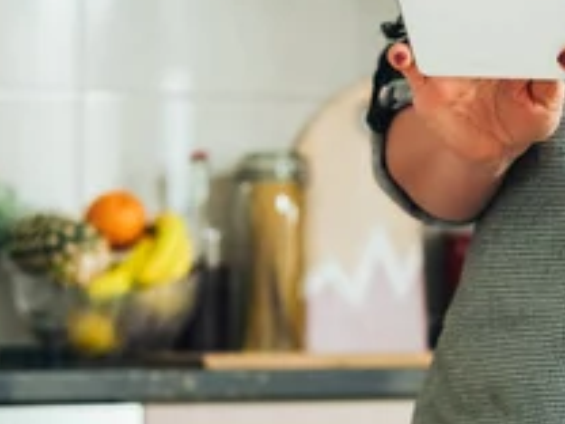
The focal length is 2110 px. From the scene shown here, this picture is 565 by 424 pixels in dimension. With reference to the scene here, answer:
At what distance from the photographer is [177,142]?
292cm

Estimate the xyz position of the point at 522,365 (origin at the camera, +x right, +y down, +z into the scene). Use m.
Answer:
(0.14, 0.09, 1.26)

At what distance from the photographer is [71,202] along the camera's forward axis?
287cm

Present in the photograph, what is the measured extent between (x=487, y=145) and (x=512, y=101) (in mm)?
38

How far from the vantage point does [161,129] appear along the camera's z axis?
2911mm

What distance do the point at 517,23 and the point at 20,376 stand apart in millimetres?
1285

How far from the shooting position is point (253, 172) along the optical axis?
284 cm

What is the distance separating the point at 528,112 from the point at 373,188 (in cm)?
159

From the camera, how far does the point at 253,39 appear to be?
2.95m

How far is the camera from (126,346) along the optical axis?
9.02ft

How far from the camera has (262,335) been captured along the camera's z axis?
2.80m

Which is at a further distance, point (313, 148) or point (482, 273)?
point (313, 148)

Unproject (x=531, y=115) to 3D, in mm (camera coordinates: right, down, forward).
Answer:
(149, -58, 1257)

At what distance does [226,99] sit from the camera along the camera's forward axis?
2.94 metres

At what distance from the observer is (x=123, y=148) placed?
9.49ft

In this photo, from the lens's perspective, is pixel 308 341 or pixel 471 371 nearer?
pixel 471 371

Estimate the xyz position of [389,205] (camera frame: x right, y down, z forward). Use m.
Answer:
(0.14, -0.01, 2.82)

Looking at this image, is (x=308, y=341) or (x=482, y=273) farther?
(x=308, y=341)

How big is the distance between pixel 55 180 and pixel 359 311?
45 cm

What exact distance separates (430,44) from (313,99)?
181cm

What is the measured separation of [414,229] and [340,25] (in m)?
0.34
